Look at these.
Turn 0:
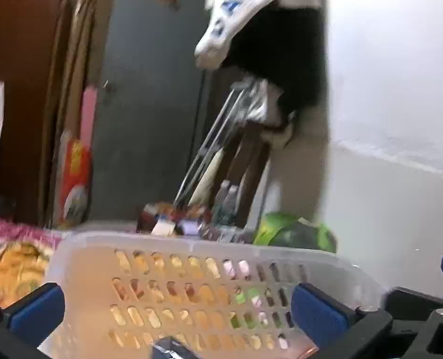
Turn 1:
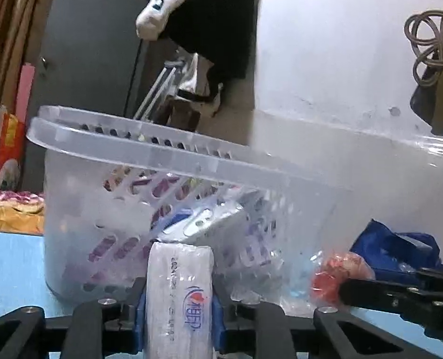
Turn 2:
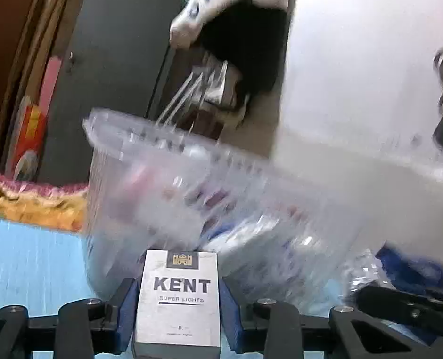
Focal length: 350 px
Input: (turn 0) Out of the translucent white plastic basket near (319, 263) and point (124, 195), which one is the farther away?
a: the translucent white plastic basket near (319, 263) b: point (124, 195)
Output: b
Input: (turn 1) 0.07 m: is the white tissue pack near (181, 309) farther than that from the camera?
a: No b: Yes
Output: b
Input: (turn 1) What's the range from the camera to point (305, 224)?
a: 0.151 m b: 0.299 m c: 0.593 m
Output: b
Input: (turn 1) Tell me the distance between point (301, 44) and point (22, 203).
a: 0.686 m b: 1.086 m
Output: b
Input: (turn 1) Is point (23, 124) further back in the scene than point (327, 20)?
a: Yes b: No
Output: a
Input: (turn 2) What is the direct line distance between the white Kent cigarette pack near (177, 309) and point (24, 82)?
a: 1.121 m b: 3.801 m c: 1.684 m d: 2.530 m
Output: d
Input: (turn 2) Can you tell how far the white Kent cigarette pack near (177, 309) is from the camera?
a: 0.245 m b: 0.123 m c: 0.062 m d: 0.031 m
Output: b
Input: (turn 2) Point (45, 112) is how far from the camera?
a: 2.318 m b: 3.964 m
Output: a
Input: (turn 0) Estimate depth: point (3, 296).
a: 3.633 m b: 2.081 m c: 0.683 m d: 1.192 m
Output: c
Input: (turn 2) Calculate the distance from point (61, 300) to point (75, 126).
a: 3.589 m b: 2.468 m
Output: b
